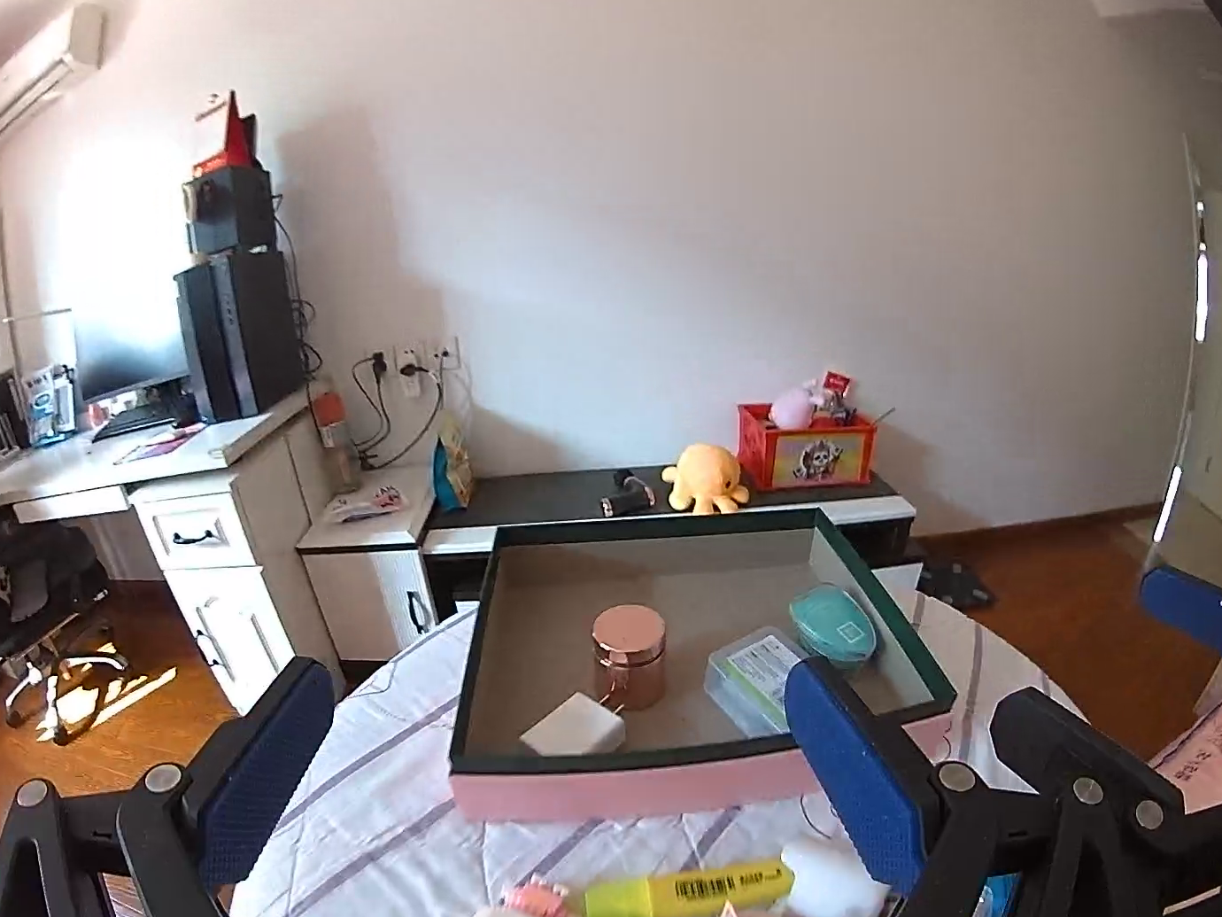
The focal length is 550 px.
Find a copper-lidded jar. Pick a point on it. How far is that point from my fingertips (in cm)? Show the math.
Where the fingertips would meet: pixel (553, 645), depth ≈ 13.1 cm
Copper-lidded jar: pixel (629, 633), depth ≈ 32.3 cm
Forward = object depth - fingertip depth = 32.3 - 13.1 = 19.2 cm
Right of the fingertips ≈ 4.6 cm
Down from the fingertips ≈ 4.5 cm
Total distance = sqrt(forward^2 + right^2 + down^2) = sqrt(19.2^2 + 4.6^2 + 4.5^2) = 20.2 cm
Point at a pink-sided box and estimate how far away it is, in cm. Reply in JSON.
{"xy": [723, 578], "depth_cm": 45.3}
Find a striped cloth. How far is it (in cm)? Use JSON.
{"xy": [368, 878], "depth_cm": 22.6}
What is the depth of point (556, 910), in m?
0.200
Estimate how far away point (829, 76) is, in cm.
101.4
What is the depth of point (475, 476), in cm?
150.4
